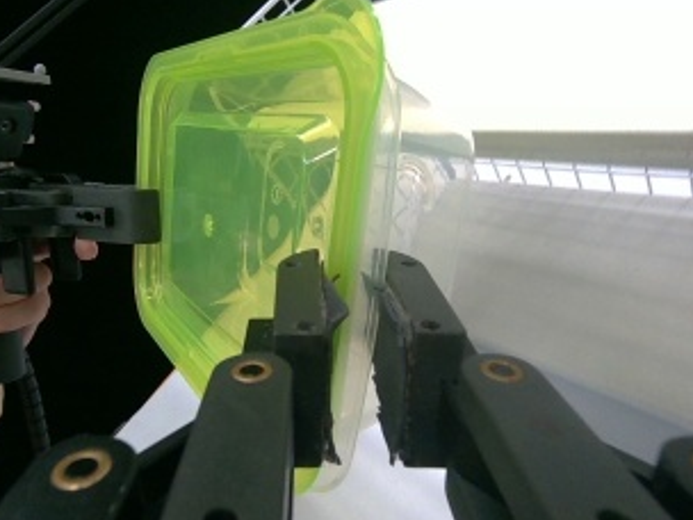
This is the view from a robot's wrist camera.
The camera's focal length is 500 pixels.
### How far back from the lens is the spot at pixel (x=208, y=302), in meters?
0.209m

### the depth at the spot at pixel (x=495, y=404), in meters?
0.063m

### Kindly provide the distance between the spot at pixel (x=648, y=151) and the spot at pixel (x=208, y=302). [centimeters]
16.7cm

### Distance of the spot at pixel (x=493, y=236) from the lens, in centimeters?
42.7cm

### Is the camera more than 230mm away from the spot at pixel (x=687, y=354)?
yes

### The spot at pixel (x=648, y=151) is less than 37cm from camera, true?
yes

